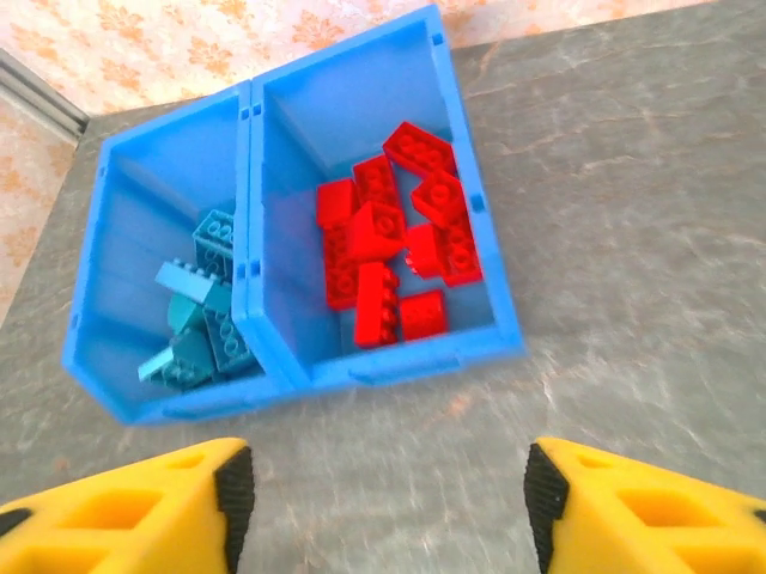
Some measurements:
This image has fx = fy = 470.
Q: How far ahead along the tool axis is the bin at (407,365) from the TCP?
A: 17.9 cm
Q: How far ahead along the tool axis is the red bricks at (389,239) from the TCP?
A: 25.8 cm
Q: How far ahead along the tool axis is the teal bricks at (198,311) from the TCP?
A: 28.4 cm
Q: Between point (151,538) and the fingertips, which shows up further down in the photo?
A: point (151,538)
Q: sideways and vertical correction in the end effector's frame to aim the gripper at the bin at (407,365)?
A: 1.2 cm to the right, then 10.7 cm down
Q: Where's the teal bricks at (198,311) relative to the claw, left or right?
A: left
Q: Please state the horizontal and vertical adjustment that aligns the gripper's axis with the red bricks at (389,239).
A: 0.1 cm to the right, then 5.1 cm down
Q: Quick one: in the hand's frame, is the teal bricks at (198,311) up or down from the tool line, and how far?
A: 12.7 cm down
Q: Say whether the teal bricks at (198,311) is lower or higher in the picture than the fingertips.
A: higher
